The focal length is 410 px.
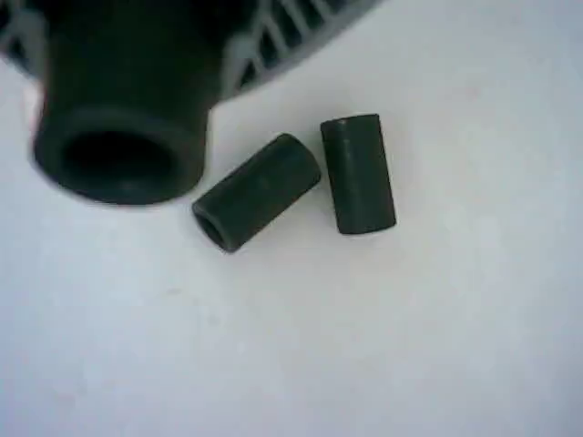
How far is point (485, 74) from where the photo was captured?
0.778 ft

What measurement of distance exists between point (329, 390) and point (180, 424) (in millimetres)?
112

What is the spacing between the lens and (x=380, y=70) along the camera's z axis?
0.840 ft

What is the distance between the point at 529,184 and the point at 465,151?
0.038 m

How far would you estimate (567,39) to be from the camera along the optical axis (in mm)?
225

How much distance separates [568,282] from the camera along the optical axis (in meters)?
0.221

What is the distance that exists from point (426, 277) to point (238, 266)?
12.1cm

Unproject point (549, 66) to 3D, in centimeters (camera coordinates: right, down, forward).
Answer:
(14.4, -8.0, 22.7)

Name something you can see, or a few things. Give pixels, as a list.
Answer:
- black sleeve (118, 137)

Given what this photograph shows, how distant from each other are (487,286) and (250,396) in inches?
6.46

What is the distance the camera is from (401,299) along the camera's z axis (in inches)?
9.74

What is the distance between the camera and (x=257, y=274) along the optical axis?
277 mm

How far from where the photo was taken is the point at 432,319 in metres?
0.241

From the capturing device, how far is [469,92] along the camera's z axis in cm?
24.0

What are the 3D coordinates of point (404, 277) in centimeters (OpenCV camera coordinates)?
(7.1, 3.9, 24.7)
